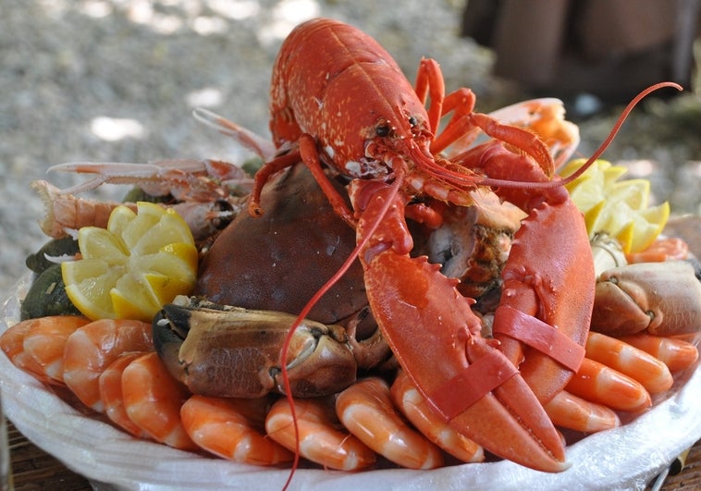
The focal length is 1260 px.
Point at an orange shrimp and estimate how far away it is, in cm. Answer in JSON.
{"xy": [233, 429], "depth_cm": 62.0}
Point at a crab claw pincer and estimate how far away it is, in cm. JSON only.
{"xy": [250, 350], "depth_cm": 62.9}
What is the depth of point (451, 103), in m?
0.763
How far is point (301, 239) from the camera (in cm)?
70.3
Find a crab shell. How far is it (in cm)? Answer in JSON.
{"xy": [285, 255], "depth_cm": 70.0}
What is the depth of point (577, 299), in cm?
63.0
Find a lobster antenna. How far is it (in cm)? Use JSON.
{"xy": [562, 181], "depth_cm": 61.8}
